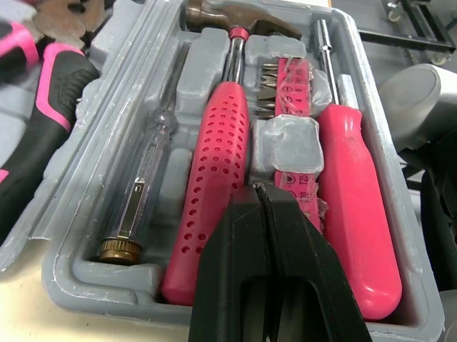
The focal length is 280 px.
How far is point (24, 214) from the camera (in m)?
0.09
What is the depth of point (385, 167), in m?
0.11
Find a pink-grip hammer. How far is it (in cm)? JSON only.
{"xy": [355, 228], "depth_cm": 9.3}
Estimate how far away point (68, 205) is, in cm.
8.8
